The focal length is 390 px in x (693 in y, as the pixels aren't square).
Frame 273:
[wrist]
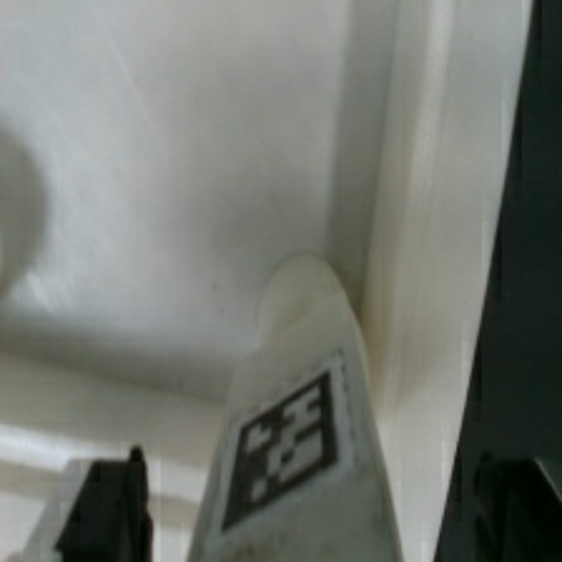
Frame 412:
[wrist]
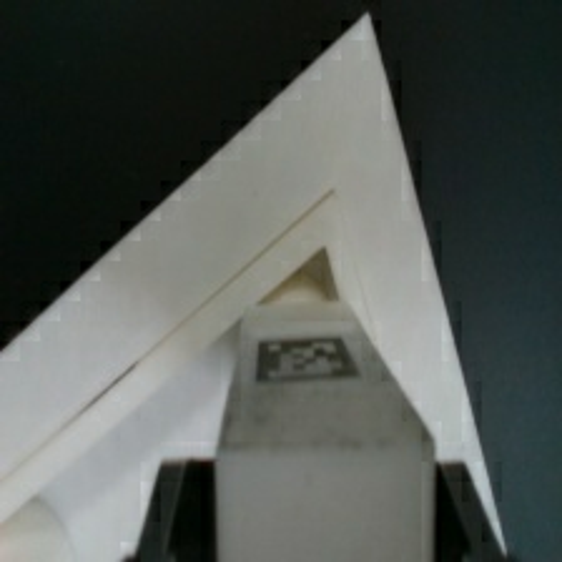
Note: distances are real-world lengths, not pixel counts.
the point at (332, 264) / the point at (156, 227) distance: 2 inches
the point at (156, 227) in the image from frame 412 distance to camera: 5 inches
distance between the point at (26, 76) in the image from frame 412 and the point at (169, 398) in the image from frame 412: 3 inches
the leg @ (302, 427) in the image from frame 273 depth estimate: 3 inches
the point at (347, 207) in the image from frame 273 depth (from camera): 5 inches
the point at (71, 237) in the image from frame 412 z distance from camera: 6 inches
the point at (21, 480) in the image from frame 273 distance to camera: 5 inches
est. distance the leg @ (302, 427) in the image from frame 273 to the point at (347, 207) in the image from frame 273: 3 inches
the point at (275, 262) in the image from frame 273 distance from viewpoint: 5 inches
